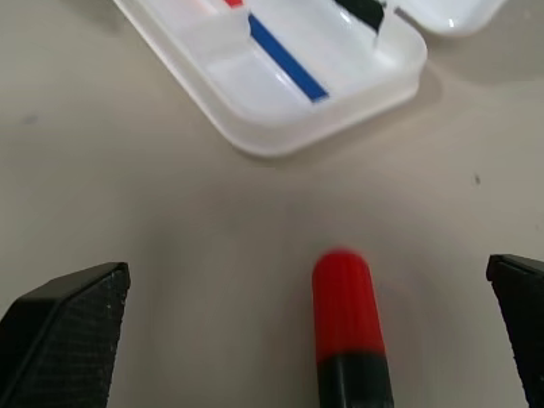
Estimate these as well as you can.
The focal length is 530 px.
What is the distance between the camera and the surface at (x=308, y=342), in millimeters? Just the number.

151

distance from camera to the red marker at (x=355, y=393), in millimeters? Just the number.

128

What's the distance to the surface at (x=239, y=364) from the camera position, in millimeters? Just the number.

146

